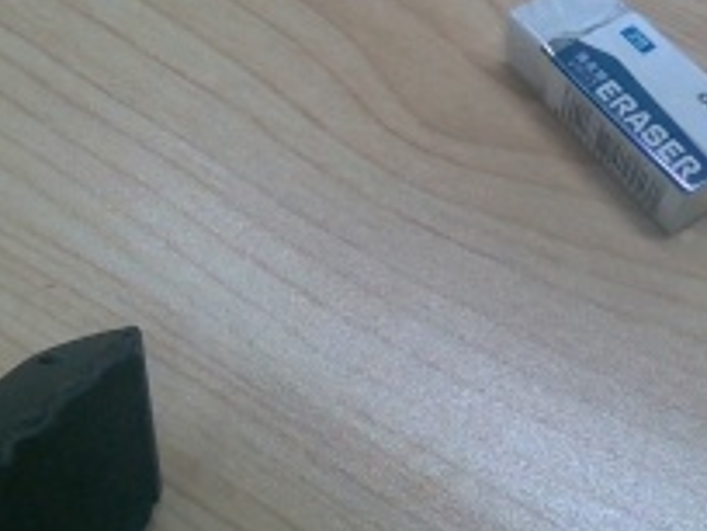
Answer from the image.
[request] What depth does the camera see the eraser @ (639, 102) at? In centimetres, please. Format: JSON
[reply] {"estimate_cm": 10.9}
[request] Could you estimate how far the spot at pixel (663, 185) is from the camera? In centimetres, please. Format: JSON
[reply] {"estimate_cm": 10.5}
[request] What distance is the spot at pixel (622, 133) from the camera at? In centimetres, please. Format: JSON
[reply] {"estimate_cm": 10.8}
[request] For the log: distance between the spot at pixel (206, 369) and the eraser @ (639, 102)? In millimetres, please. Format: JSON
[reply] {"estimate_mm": 74}
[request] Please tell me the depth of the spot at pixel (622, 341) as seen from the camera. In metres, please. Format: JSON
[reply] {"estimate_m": 0.102}
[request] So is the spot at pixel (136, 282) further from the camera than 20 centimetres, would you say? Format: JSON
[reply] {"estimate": false}
